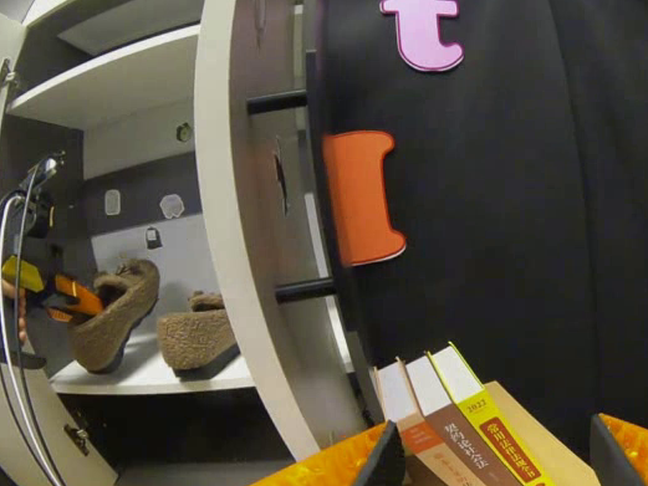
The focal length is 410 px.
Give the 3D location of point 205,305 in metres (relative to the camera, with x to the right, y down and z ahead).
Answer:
(-0.176, 0.096, 0.551)

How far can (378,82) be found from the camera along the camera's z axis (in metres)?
0.843

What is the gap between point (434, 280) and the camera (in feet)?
2.829

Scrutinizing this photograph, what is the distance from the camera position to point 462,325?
865 millimetres

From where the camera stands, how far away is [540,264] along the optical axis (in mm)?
834

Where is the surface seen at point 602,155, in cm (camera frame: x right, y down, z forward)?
(66.7, -25.5, 77.7)

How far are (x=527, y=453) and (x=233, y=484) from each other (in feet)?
1.435

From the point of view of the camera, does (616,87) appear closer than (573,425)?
Yes

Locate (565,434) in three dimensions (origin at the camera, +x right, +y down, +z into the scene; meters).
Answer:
(0.624, 0.644, 0.857)

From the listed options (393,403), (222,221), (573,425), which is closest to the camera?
(222,221)

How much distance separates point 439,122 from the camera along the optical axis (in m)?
0.842

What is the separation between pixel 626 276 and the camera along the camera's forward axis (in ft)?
2.445

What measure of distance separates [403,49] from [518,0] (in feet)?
1.300

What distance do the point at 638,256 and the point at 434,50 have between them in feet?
2.510

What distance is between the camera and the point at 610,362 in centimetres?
80.2

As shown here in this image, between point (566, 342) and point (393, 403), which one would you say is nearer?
point (393, 403)

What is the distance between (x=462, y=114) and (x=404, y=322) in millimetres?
562

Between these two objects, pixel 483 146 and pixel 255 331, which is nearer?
pixel 255 331

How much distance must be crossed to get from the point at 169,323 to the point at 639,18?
1.152 meters

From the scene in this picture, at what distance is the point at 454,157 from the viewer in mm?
843

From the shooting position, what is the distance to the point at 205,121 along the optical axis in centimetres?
15.2

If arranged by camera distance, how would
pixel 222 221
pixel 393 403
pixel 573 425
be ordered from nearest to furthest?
pixel 222 221 < pixel 393 403 < pixel 573 425

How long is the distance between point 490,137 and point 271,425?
32.56 inches
